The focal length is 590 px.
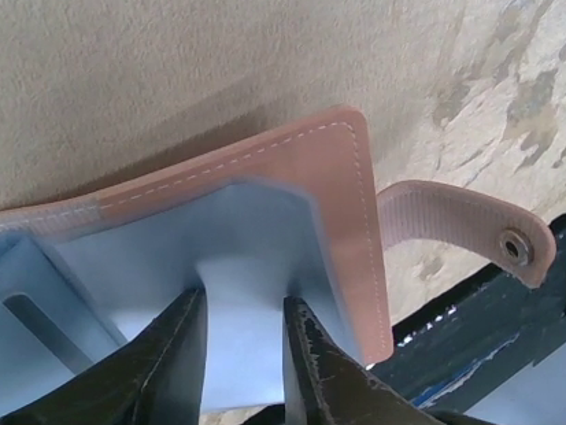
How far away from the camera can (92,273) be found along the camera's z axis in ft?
0.448

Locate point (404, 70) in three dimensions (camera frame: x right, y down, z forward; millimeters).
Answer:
(35, -41, 169)

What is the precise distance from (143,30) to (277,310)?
0.080 m

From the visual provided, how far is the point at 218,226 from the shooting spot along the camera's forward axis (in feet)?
0.451

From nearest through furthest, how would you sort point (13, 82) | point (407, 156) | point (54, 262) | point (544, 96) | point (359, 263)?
point (13, 82) → point (54, 262) → point (359, 263) → point (407, 156) → point (544, 96)

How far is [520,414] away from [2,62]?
426 millimetres

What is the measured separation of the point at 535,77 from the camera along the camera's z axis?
20.8 centimetres

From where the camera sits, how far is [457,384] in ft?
1.031

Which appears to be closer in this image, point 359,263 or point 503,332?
point 359,263

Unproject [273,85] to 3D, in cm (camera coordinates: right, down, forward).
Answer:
(-0.2, -3.1, 14.5)

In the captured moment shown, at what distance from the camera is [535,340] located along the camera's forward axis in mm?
351

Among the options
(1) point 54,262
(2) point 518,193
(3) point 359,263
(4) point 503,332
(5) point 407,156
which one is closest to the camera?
(1) point 54,262

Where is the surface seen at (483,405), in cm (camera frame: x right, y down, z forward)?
(12.6, 12.2, 37.3)

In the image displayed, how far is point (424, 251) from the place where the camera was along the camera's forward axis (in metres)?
0.234

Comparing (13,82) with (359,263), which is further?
(359,263)

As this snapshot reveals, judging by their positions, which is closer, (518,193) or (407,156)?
(407,156)

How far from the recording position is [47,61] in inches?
4.38

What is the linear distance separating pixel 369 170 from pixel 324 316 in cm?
4.7

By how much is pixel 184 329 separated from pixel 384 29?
0.094 m

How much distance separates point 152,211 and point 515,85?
0.458 ft

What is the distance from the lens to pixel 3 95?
4.34 inches

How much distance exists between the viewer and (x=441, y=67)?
0.177 meters

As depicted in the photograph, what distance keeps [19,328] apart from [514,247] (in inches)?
4.75
